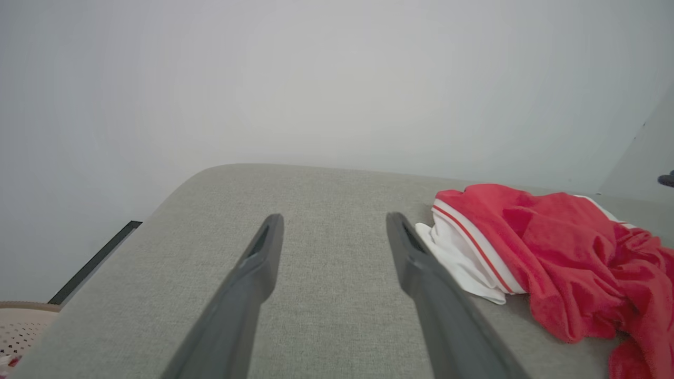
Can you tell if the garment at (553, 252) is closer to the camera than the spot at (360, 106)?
Yes

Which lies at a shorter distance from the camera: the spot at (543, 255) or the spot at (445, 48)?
Of the spot at (543, 255) and the spot at (445, 48), nearest the camera position is the spot at (543, 255).

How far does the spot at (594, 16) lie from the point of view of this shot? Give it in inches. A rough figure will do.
From where the picture was taken, the spot at (594, 16) is about 18 inches away.

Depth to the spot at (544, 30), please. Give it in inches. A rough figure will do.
The spot at (544, 30) sits 19 inches from the camera.

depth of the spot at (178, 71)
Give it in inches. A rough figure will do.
The spot at (178, 71) appears at a camera distance of 20 inches.

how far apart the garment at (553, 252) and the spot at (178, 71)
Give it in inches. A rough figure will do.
The distance from the garment at (553, 252) to the spot at (178, 71) is 26 inches.

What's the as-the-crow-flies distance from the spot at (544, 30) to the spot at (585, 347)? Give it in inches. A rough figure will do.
The spot at (544, 30) and the spot at (585, 347) sit about 21 inches from each other.

